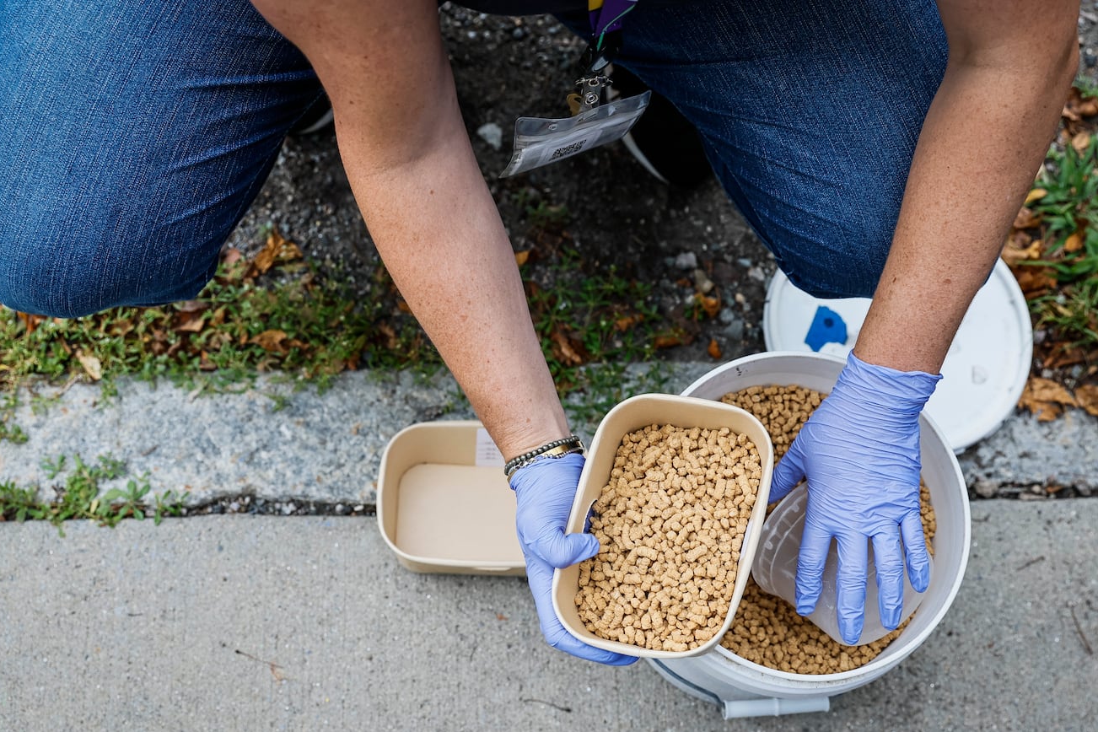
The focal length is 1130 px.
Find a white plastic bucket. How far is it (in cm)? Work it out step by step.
Location: (937, 600)
Opposite edges: (788, 713), (839, 359)
Apparent size = √((839 − 788)² + (713 − 359)²) = 358 px
Real size ≈ 31.3 cm
Depth = focal length × real size ÷ apparent size = 1130 × 31.3 ÷ 358 = 98.8 cm
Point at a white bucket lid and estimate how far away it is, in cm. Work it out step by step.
Location: (966, 362)
Opposite edges: (765, 311), (1027, 372)
Apparent size = √((1027 − 765)² + (372 − 311)²) = 269 px
Real size ≈ 28.7 cm
Depth = focal length × real size ÷ apparent size = 1130 × 28.7 ÷ 269 = 120.6 cm
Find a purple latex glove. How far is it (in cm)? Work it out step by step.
Location: (861, 489)
Opposite edges: (851, 643), (868, 363)
Apparent size = √((868 − 851)² + (643 − 363)²) = 281 px
Real size ≈ 23.2 cm
Depth = focal length × real size ÷ apparent size = 1130 × 23.2 ÷ 281 = 93.3 cm
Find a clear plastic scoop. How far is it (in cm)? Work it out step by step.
Location: (785, 571)
Opposite edges: (763, 530), (887, 632)
Apparent size = √((887 − 763)² + (632 − 530)²) = 161 px
Real size ≈ 14.9 cm
Depth = focal length × real size ÷ apparent size = 1130 × 14.9 ÷ 161 = 104.6 cm
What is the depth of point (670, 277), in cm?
126.3
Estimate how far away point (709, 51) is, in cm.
98.7
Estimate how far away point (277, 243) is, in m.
1.264
